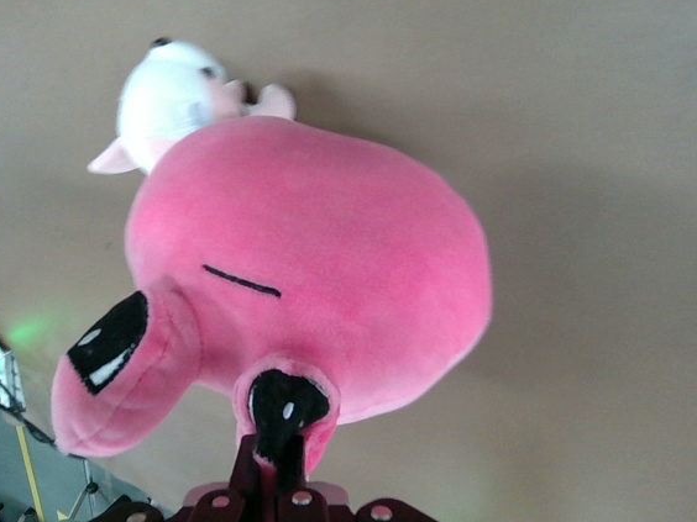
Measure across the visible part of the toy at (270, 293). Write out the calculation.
Real size ≈ 16.8 cm
Opposite edges: (135, 283), (490, 310)
Size in the image = √((490 − 135)² + (310 − 283)²) = 356 px
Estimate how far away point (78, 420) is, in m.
0.17
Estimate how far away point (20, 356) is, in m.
0.94
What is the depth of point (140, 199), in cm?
22.6
